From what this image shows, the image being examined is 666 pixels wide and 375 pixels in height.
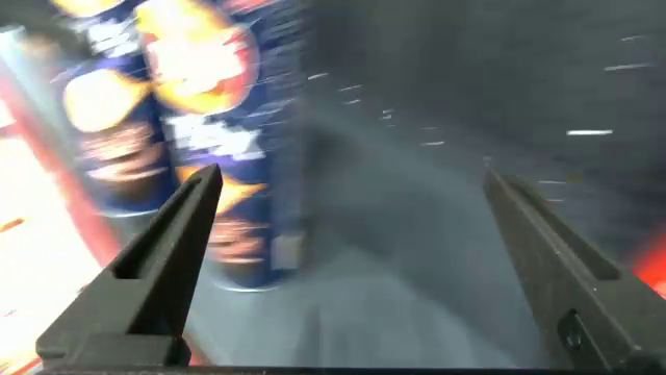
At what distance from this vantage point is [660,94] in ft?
0.78

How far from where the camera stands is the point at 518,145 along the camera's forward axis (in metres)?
0.32

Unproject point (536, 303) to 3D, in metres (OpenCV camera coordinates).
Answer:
(0.055, 0.031, 0.090)

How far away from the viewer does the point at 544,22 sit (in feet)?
0.87

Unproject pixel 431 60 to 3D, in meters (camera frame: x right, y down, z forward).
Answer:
(0.100, -0.126, 0.340)

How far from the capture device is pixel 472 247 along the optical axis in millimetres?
315

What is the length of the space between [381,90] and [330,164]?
107 mm

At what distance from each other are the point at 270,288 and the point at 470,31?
282mm

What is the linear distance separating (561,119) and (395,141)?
0.560 ft

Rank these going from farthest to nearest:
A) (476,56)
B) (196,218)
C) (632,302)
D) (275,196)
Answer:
(476,56)
(275,196)
(196,218)
(632,302)

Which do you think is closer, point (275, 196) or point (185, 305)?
point (185, 305)

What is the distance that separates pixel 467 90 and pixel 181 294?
1.041ft

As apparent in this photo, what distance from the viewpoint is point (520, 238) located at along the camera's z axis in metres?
0.10

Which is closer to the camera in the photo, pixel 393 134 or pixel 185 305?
pixel 185 305

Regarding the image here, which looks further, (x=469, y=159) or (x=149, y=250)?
(x=469, y=159)

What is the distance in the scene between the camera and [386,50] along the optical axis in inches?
14.77

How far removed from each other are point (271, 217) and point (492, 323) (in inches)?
7.37

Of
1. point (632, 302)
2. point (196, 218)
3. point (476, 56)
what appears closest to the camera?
point (632, 302)

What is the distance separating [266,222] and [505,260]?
22.0cm

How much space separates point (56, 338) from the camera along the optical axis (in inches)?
2.40

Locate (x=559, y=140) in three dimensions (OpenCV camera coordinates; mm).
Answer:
(197, -40, 292)

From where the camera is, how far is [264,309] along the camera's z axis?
0.828 feet

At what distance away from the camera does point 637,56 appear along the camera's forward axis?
0.24 m
